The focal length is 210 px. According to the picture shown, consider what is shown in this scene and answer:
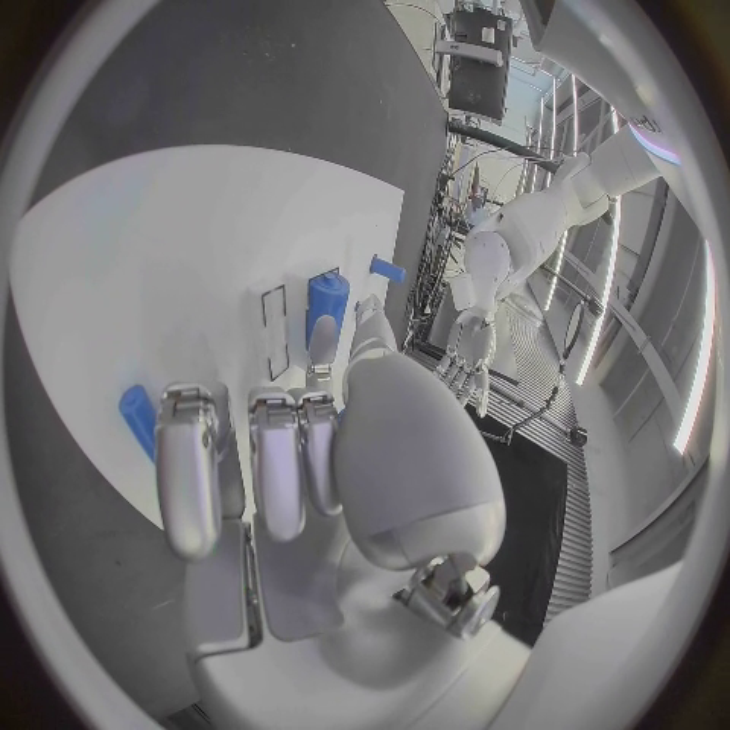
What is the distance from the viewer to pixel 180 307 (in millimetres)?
78

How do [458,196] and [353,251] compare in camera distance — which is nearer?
[353,251]

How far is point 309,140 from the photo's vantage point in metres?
0.109

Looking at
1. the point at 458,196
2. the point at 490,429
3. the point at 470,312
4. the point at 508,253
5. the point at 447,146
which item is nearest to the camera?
the point at 508,253

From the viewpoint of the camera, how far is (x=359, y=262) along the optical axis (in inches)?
9.20

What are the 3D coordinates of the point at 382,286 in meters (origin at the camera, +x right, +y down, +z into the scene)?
(0.040, -0.104, 0.332)

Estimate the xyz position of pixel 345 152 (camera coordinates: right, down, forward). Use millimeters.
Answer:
(-11, -150, 145)

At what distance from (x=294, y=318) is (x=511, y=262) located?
365 mm

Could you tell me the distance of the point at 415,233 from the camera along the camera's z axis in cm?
45.2

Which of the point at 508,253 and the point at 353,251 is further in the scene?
the point at 508,253

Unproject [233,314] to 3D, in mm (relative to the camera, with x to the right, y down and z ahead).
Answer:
(-76, -24, 109)

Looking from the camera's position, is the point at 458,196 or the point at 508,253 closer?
the point at 508,253

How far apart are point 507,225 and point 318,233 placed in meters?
0.343

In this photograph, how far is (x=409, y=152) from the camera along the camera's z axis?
0.849 feet

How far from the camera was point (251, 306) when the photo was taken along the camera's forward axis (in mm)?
120

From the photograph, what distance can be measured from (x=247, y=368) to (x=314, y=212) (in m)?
0.107

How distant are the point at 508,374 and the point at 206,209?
32.56 inches

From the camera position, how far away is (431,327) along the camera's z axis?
0.885 meters

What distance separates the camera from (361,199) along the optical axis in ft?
0.628

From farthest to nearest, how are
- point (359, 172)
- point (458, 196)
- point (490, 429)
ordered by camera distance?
point (490, 429)
point (458, 196)
point (359, 172)

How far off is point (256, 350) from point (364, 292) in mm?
170

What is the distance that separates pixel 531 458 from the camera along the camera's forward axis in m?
0.952

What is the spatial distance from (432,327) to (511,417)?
572 mm
